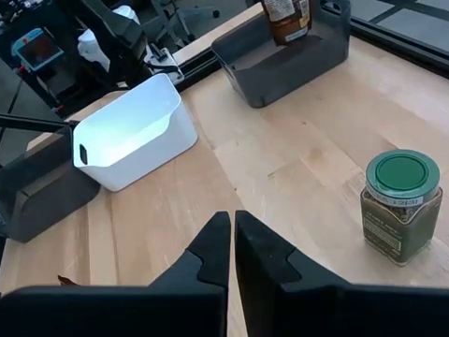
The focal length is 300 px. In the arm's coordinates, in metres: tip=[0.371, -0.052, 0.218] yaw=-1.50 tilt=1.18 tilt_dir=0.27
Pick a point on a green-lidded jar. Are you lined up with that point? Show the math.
Green-lidded jar: pixel (402, 193)
Going straight down, the gripper lands: below the picture
Error right in the picture ≈ 0.083 m
Error up in the picture ≈ 0.068 m
Picture right, in the arm's axes = (cos(yaw), sin(yaw)) = (cos(-1.50), sin(-1.50)) = (0.071, -0.997)
Picture up, in the arm's axes = (-sin(yaw), cos(yaw)) = (0.997, 0.071)
Move = error right × picture right + error up × picture up = 0.083 × (0.071, -0.997) + 0.068 × (0.997, 0.071) = (0.074, -0.078) m
New position = tip + move = (0.371, -0.052) + (0.074, -0.078) = (0.445, -0.130) m
Length of the move = √(0.074² + (-0.078)²) = 0.108 m
Lined up (within 0.02 m)? 0.108 ≥ 0.02, so no
